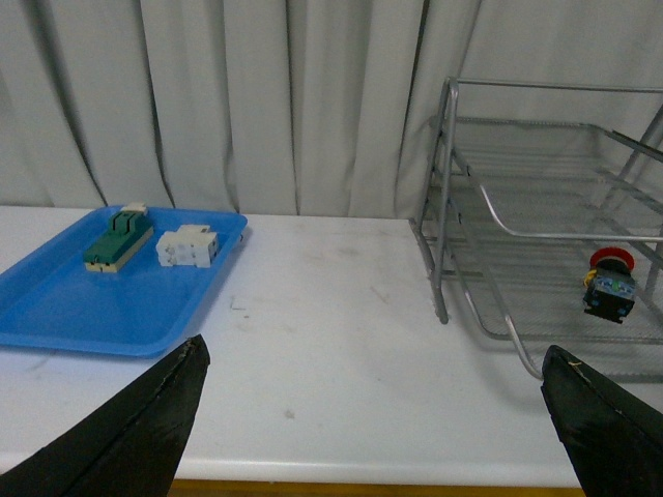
Comparing the surface at [351, 262] and the surface at [98, 433], the more distant object is the surface at [351, 262].
In the comparison between the surface at [163, 62] and the surface at [183, 169], the closer to the camera is the surface at [163, 62].
Of the two, the surface at [190, 402] and the surface at [569, 123], the one nearest the camera is the surface at [190, 402].
The estimated depth of the surface at [291, 181] from the camera is 0.693 m.
